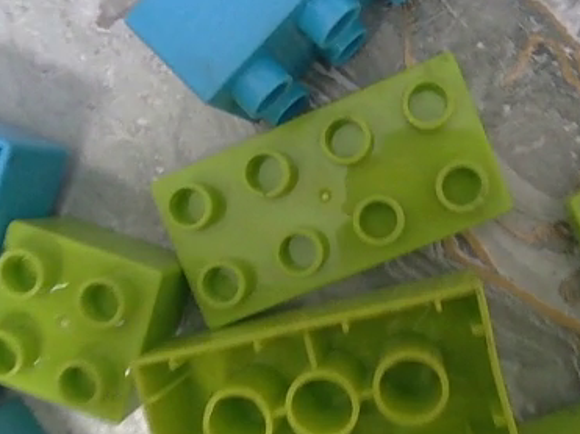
Q: How far is point (182, 331) away from the bricks located at (332, 191)?
1: 2 cm
2: 5 cm
A: 2
Q: Where along the depth axis is the bricks located at (332, 191), counting from the camera?
1: 3 cm
2: 7 cm
3: 4 cm
4: 12 cm
A: 4
Q: Can you tell how far point (182, 331) is from the camera?
1: 27 cm
2: 9 cm
3: 13 cm
4: 19 cm
A: 3
Q: Tell me the distance between the camera and point (61, 336).
1: 17 cm
2: 12 cm
A: 2
